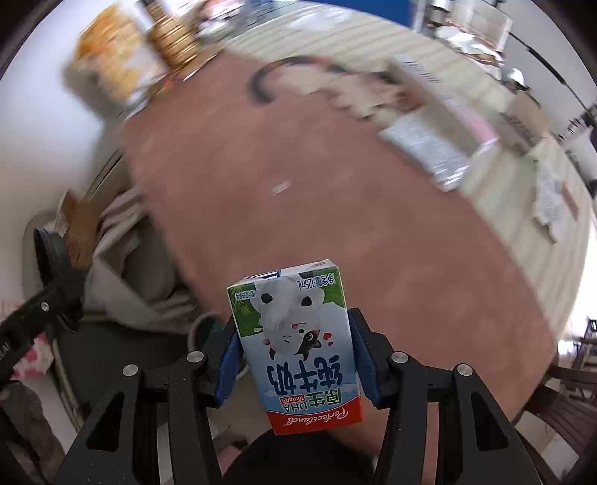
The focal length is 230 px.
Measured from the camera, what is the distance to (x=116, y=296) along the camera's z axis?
1.755 ft

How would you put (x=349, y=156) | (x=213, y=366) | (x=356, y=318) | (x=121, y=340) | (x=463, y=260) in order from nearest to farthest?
(x=213, y=366) < (x=356, y=318) < (x=463, y=260) < (x=349, y=156) < (x=121, y=340)

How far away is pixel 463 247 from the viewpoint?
0.681 ft

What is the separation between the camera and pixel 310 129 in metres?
0.27

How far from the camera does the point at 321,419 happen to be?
89mm

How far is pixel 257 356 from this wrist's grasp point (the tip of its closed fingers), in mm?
44

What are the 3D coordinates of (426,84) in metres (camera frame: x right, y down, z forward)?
(0.198, -0.254, 0.237)

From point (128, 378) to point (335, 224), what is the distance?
22.3 centimetres

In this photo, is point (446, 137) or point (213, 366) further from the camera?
point (446, 137)

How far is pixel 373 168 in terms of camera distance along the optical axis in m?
0.25

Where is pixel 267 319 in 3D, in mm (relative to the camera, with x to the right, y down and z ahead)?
(-11, 27, 89)

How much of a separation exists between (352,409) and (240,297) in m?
0.08

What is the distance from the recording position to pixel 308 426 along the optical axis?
8.9 centimetres

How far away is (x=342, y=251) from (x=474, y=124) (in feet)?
0.92

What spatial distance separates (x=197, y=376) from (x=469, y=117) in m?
0.41

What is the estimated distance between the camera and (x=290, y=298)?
0.293ft

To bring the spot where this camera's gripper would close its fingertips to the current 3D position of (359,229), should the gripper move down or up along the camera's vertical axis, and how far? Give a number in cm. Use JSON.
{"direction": "up", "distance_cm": 6.0}

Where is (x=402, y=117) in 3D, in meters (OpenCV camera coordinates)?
(0.150, -0.189, 0.257)

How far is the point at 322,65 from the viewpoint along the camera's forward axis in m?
0.30

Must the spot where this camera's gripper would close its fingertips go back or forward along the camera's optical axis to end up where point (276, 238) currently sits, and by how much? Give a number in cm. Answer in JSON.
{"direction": "forward", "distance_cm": 11.8}

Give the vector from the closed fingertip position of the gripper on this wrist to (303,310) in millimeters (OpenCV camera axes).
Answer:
(2, -13, -40)

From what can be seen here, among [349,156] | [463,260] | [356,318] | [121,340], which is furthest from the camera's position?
[121,340]

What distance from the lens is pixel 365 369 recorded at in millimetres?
77

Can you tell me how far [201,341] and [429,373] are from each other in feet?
2.83

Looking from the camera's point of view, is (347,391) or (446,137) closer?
(347,391)

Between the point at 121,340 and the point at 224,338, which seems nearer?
the point at 224,338

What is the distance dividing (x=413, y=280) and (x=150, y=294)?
69.4 cm
